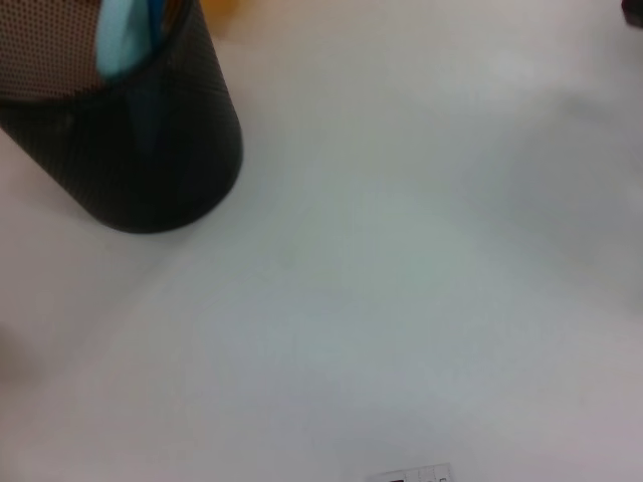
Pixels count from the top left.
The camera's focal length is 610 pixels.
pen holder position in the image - <132, 141>
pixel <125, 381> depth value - 25 cm.
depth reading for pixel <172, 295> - 26 cm.
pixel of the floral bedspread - Not in view.
